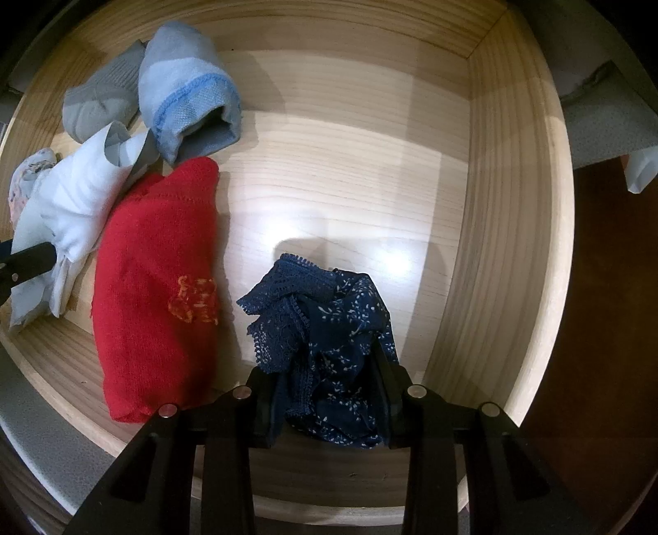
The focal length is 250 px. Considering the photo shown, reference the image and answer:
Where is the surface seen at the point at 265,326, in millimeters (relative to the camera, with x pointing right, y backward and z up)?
(-23, -88, -17)

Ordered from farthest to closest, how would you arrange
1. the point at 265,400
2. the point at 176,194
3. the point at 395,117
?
1. the point at 395,117
2. the point at 176,194
3. the point at 265,400

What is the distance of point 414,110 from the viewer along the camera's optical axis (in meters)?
0.117

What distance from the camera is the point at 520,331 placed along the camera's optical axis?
7.5 cm

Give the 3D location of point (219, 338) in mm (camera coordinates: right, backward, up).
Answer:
(-59, -125, -32)

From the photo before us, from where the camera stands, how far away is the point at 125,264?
0.080 meters

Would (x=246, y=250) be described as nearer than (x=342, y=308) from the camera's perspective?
No

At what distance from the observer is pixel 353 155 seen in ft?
0.391

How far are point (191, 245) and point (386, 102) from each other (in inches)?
5.06

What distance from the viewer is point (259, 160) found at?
0.388 ft

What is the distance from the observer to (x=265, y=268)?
0.123 metres

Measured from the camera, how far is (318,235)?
0.122 m

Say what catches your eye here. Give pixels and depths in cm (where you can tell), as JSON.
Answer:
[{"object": "navy lace underwear", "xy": [329, 329]}, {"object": "drawer", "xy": [510, 230], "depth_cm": 8.9}]

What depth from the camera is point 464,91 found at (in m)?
0.115

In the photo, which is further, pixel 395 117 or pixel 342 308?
pixel 395 117

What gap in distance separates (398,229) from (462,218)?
0.040 metres

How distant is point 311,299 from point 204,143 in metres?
0.104

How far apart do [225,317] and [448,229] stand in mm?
127
